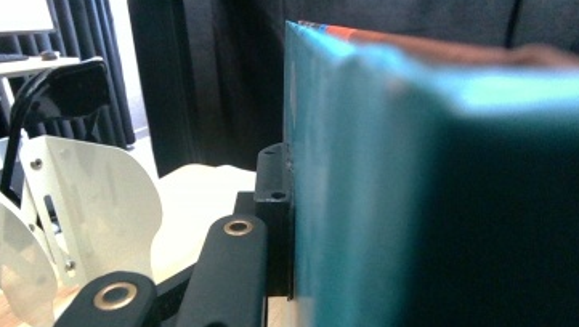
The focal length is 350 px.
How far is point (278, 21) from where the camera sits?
4.342 ft

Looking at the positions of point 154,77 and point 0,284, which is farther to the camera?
point 154,77

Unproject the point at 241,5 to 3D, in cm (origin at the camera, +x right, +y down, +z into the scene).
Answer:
(-19.1, -62.6, 136.8)

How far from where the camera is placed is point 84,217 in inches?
12.54

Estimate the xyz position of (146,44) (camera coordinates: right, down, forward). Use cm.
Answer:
(-56.0, -46.9, 133.7)

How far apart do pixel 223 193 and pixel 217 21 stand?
1.124m

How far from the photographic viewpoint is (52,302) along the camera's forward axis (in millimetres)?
252

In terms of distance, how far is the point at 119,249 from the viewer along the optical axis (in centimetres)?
31.1

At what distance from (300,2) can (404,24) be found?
1.239ft

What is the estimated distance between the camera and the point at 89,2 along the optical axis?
78.19 inches

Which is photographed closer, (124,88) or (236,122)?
(236,122)

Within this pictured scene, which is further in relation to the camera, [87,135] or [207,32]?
[207,32]

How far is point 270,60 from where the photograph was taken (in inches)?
55.54

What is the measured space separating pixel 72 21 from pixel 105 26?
0.226 meters

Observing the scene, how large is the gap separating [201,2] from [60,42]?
1009 mm

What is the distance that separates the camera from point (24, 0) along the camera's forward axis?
4.892 feet

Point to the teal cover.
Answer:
[448,209]

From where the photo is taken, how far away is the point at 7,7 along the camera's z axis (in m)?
1.447
